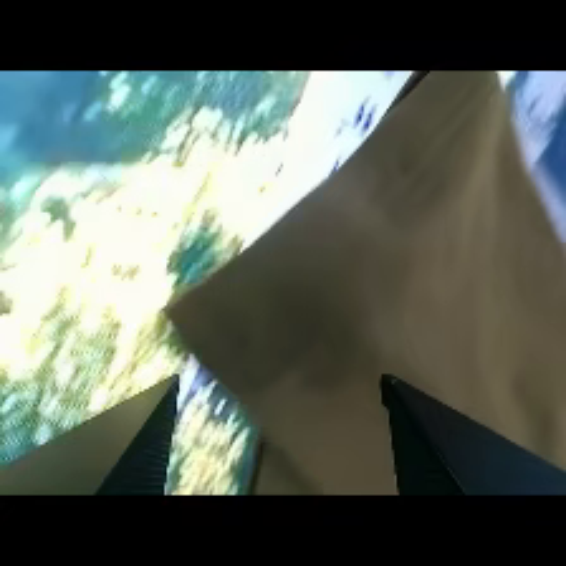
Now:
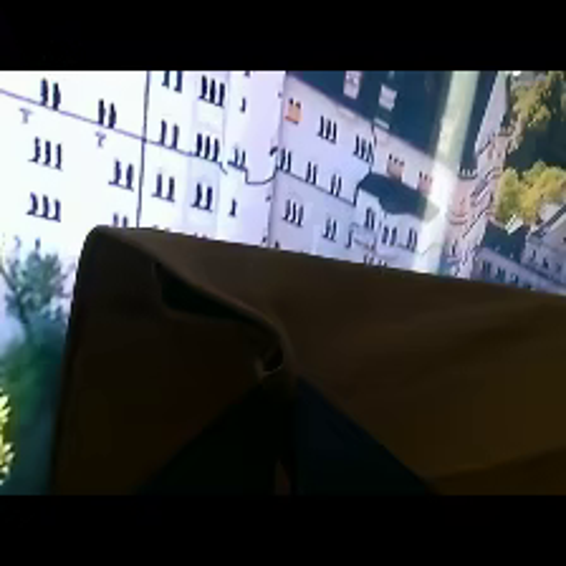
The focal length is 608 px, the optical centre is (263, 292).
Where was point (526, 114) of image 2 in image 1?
out of view
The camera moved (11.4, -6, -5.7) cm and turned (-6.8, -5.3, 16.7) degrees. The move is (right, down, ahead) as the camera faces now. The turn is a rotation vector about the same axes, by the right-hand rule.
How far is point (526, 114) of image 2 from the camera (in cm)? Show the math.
Same point in image 1: out of view, so can't triangulate
Estimated depth ≈ 35.9 cm
